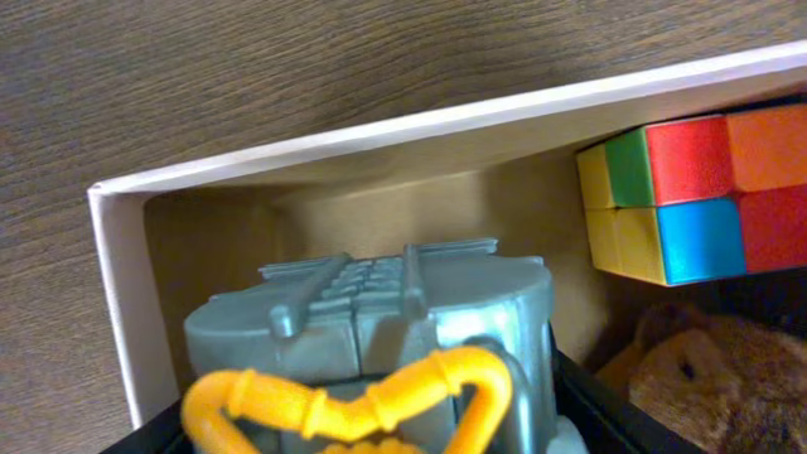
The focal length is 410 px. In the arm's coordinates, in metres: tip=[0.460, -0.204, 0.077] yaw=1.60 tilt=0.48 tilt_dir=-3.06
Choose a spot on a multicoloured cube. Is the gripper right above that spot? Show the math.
Multicoloured cube: pixel (694, 183)
Spot straight below the gripper: (400, 372)
Offset right in the image ≈ 0.085 m
Offset up in the image ≈ 0.049 m
Image right, in the arm's axes = (cos(yaw), sin(yaw)) = (cos(1.60), sin(1.60)) = (-0.029, 1.000)
Image up, in the arm's axes = (-sin(yaw), cos(yaw)) = (-1.000, -0.029)
Move = offset right × image right + offset up × image up = 0.085 × (-0.029, 1.000) + 0.049 × (-1.000, -0.029) = (-0.051, 0.084) m
Target = tip + move = (0.460, -0.204) + (-0.051, 0.084) = (0.409, -0.120) m
Length of the move = √((-0.051)² + 0.084²) = 0.098 m
Lined up (within 0.02 m)? 0.098 ≥ 0.02, so no
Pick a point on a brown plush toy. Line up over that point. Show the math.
Brown plush toy: pixel (719, 380)
Spot straight below the gripper: (400, 372)
Offset right in the image ≈ 0.075 m
Offset up in the image ≈ -0.001 m
Image right, in the arm's axes = (cos(yaw), sin(yaw)) = (cos(1.60), sin(1.60)) = (-0.029, 1.000)
Image up, in the arm's axes = (-sin(yaw), cos(yaw)) = (-1.000, -0.029)
Move = offset right × image right + offset up × image up = 0.075 × (-0.029, 1.000) + (-0.001) × (-1.000, -0.029) = (-0.001, 0.075) m
Target = tip + move = (0.460, -0.204) + (-0.001, 0.075) = (0.459, -0.129) m
Length of the move = √((-0.001)² + 0.075²) = 0.075 m
Lined up already (within 0.02 m)? 0.075 ≥ 0.02, so no
